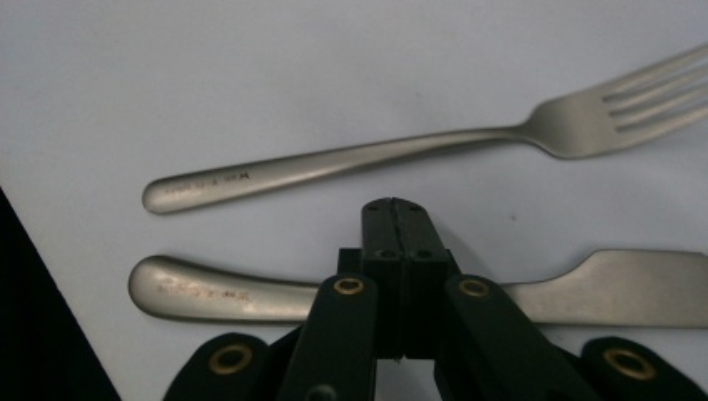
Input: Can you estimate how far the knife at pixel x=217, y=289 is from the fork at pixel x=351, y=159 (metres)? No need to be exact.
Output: 0.06 m
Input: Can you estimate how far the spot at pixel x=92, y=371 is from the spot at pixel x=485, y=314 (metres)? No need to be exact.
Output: 0.12 m
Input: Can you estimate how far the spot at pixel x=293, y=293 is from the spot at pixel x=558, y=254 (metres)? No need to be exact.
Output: 0.08 m
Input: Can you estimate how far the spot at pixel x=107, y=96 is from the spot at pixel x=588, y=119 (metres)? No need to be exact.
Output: 0.18 m
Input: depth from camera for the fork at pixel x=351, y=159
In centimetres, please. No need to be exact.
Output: 12 cm
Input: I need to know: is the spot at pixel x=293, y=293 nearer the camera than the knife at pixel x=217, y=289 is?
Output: Yes
